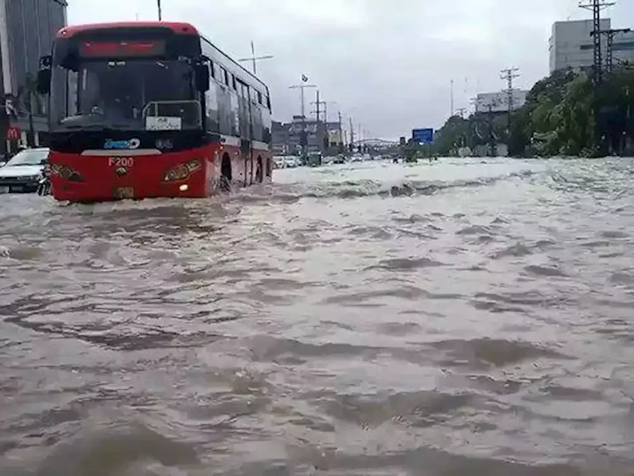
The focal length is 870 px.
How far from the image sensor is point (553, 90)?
66948mm

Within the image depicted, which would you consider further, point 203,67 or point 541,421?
point 203,67

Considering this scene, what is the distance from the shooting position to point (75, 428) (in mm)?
2721

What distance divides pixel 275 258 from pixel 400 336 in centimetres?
258

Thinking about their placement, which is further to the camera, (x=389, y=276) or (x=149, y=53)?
(x=149, y=53)

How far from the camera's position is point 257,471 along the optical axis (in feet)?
7.81

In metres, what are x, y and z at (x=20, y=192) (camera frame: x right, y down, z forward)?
(-5.96, -0.92, 17.35)

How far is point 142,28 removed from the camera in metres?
10.8

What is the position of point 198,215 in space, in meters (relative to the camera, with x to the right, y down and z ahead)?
(-1.31, -0.25, 9.58)

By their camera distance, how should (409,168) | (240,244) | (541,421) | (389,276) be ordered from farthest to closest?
1. (409,168)
2. (240,244)
3. (389,276)
4. (541,421)

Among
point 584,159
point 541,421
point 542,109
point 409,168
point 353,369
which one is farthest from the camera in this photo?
point 542,109

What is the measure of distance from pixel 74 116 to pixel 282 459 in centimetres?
912

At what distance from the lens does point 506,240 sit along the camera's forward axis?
708 cm

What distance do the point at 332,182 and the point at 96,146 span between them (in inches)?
345

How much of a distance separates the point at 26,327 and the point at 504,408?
96.6 inches

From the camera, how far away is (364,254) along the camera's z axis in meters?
6.49

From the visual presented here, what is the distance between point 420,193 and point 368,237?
6978mm

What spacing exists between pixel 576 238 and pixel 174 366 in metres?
4.64

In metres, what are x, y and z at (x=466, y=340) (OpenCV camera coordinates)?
(0.64, 0.44, 3.74)

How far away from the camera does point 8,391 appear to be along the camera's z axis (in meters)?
3.15

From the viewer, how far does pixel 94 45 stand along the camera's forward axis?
35.2 feet

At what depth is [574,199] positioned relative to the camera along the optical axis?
1148 cm

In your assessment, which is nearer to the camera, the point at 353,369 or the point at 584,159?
the point at 353,369
